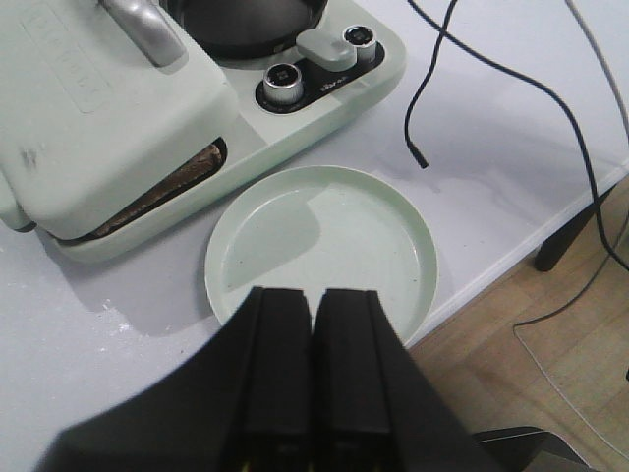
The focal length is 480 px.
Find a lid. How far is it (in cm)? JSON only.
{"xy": [98, 118], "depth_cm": 33.2}
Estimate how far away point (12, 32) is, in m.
0.39
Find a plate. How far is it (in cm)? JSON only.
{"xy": [321, 247], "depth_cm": 40.3}
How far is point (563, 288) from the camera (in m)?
1.23
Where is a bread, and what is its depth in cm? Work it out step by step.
Pixel: (157, 195)
Endpoints: (105, 235), (225, 149)
Apparent span = √((225 - 105)² + (235 - 149)²) = 148 px
Real span ≈ 11.1 cm
Depth = focal length × real span / apparent span = 480 × 11.1 / 148 = 36.0 cm
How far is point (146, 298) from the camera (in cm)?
38.7
